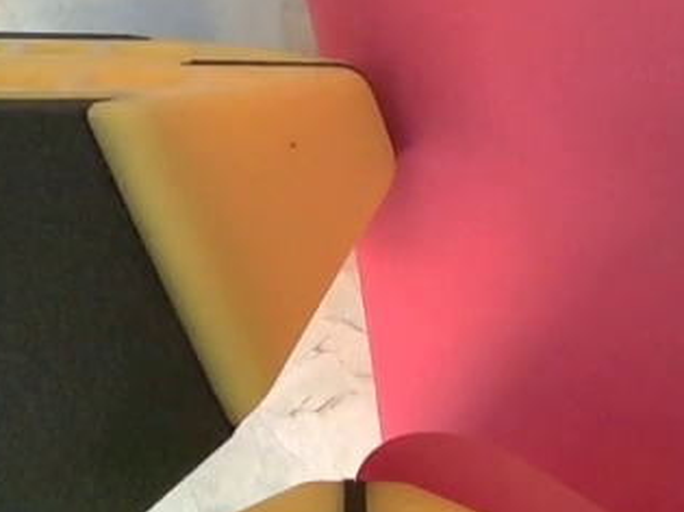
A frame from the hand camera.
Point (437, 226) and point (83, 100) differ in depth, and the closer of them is point (83, 100).
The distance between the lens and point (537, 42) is 8.8 cm.
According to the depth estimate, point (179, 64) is 9.7 cm from the camera.
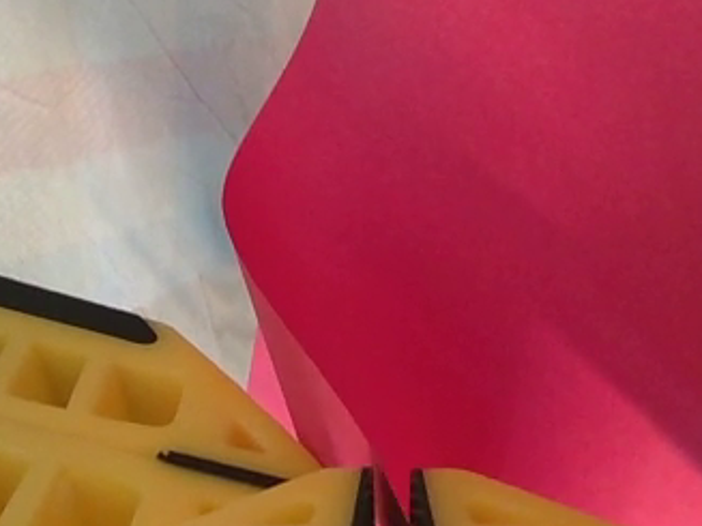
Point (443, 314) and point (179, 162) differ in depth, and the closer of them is point (443, 314).
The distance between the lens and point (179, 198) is 19.2 cm.
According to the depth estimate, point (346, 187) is 13.8 cm from the camera.
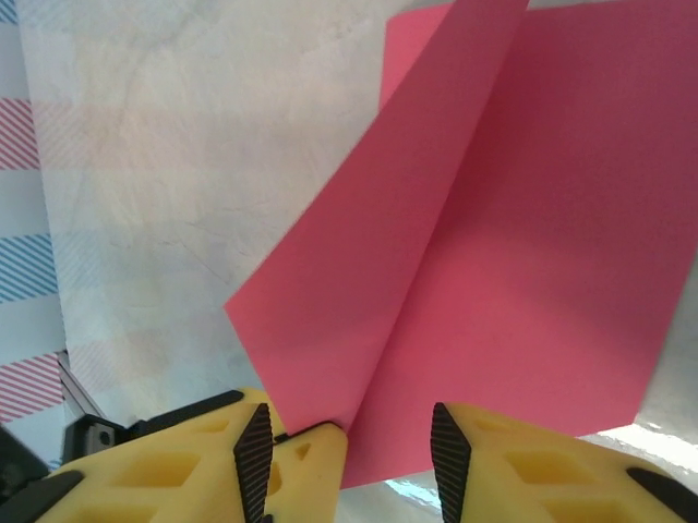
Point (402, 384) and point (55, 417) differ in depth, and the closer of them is point (402, 384).
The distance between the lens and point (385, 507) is 17.8 cm.
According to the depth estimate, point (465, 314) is 13.5 cm from the camera.
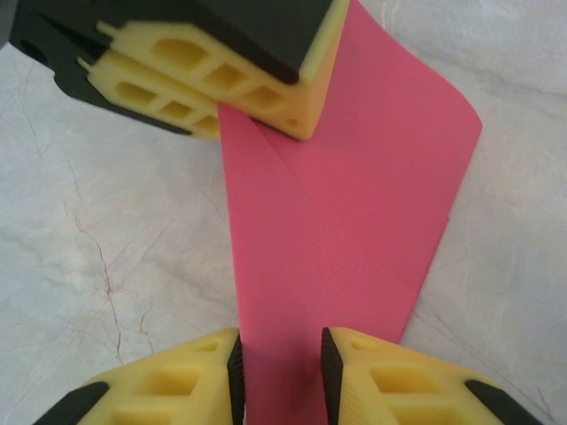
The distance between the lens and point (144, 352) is 11.8 cm.
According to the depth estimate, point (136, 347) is 11.9 cm from the camera.
